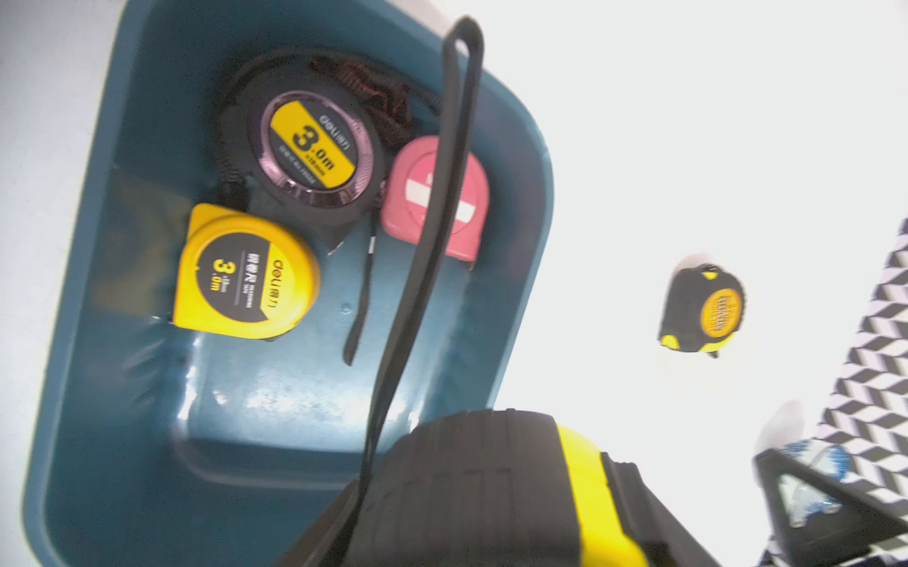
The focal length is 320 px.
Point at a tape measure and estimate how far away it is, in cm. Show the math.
Position in the image: (704, 302)
Endpoints: (695, 351), (714, 265)
Apparent span = √((714 - 695)² + (351 - 265)²) = 88 px
Real span ≈ 7.7 cm
Distance = focal length × real span / apparent span = 320 × 7.7 / 88 = 28.0 cm
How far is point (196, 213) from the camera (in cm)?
14.6
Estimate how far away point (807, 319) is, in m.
0.430
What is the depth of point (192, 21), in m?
0.110
